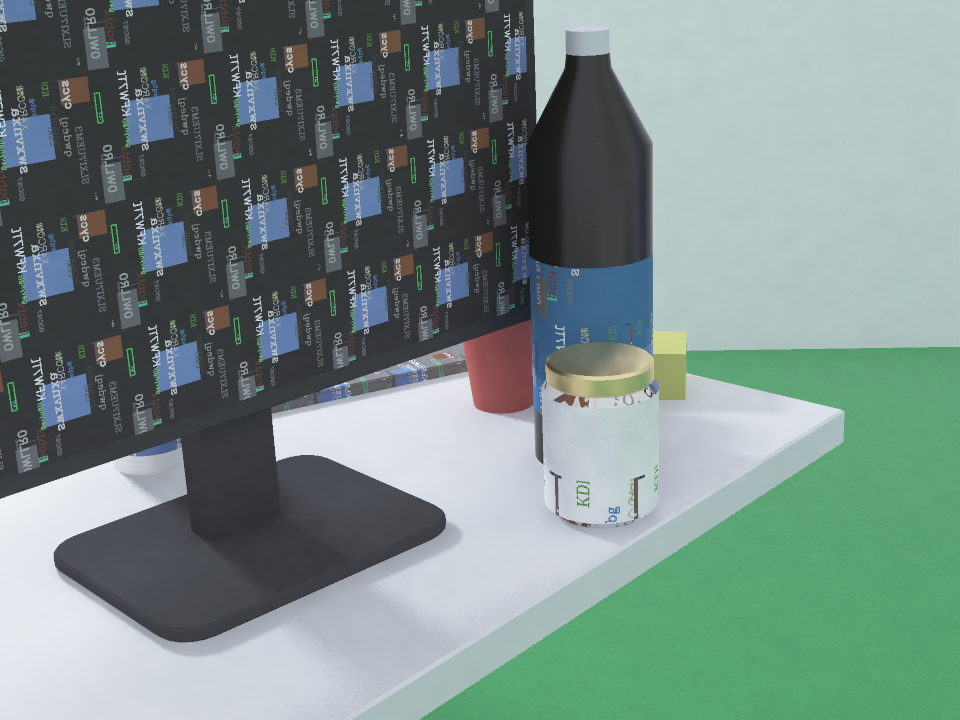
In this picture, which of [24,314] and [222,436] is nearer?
[24,314]

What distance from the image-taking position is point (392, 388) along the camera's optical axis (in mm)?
1236

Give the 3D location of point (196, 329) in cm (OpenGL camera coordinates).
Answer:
(-17.4, 1.9, -89.5)

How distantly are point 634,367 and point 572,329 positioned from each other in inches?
3.27

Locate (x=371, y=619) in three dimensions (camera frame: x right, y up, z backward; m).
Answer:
(-0.065, -0.154, -0.868)

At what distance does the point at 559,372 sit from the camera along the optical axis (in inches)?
37.24

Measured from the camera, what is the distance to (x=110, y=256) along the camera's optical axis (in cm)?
84.3

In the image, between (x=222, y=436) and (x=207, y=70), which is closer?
(x=207, y=70)

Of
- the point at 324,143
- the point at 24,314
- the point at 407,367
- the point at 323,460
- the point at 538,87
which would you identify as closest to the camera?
the point at 24,314

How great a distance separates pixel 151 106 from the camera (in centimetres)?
84.0

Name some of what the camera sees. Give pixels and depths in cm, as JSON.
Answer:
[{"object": "bottle", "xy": [588, 213], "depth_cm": 98.6}]

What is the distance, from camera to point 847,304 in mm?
3938

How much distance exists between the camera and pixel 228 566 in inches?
36.15

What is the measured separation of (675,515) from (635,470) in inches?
2.14

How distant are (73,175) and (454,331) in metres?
0.32

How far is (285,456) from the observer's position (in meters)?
1.11

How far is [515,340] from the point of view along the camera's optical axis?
3.753 ft

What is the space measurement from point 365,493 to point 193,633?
0.20 m
